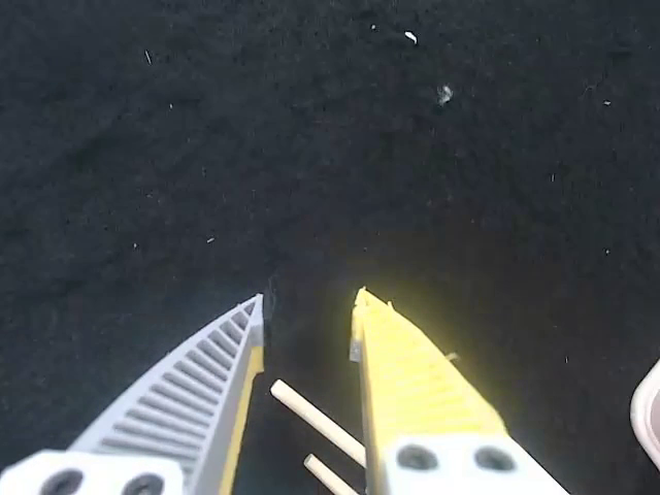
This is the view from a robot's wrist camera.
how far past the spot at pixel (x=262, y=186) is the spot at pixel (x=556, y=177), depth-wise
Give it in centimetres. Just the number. 4.1
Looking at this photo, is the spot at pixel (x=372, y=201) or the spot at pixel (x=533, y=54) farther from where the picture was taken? spot at pixel (x=533, y=54)
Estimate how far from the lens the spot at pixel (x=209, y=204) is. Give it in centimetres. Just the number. 18.6
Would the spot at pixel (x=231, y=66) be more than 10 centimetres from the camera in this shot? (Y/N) Y
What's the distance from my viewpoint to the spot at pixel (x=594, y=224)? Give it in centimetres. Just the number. 23.3
